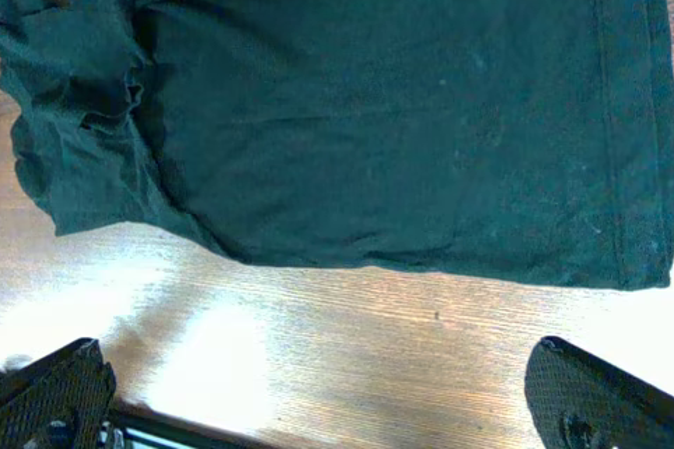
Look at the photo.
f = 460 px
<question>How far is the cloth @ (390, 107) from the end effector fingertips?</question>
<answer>The cloth @ (390, 107) is 0.243 m away.</answer>
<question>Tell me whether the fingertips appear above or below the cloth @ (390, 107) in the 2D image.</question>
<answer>The fingertips appear below the cloth @ (390, 107) in the 2D image.</answer>
